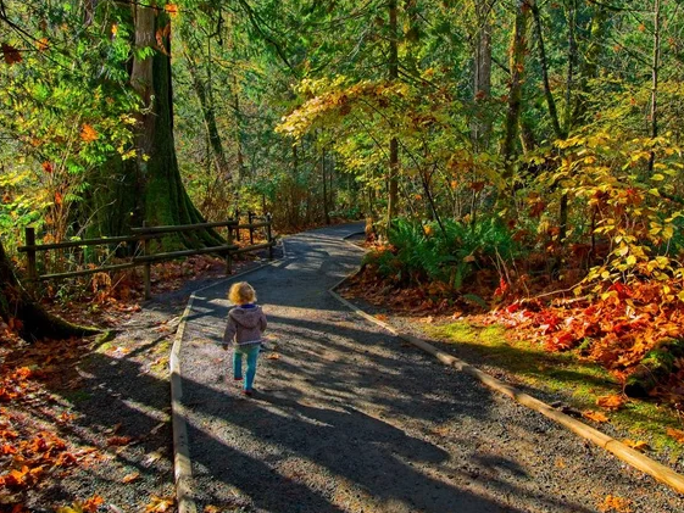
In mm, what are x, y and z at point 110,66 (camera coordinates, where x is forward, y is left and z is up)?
(6946, 3280, 2695)

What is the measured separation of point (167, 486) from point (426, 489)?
1884 mm

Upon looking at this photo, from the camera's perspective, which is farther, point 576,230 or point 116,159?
point 116,159

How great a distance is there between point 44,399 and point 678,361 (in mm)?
6564

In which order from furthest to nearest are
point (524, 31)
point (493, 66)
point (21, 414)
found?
point (493, 66), point (524, 31), point (21, 414)

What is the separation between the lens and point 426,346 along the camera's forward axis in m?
6.24

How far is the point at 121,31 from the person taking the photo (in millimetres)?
6421

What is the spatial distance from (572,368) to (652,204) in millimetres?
3769

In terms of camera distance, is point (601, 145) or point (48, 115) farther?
point (48, 115)

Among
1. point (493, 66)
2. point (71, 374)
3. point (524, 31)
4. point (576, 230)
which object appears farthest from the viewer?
point (493, 66)

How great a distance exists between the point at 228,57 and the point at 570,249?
15750mm

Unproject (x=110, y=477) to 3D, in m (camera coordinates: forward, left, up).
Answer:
(3.80, 1.78, -1.70)

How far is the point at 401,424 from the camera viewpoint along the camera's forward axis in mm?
4368

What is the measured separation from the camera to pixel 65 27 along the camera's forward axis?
6.84 meters

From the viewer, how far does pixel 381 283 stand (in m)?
9.86

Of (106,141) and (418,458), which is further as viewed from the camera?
(106,141)

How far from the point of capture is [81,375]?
5.95m

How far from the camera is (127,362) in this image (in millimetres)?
6285

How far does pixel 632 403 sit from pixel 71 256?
31.0 feet

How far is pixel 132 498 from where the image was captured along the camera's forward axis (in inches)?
138

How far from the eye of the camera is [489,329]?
6699mm

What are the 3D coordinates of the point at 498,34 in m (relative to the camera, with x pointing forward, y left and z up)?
(15.93, -5.14, 7.31)

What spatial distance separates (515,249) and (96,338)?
22.6 feet
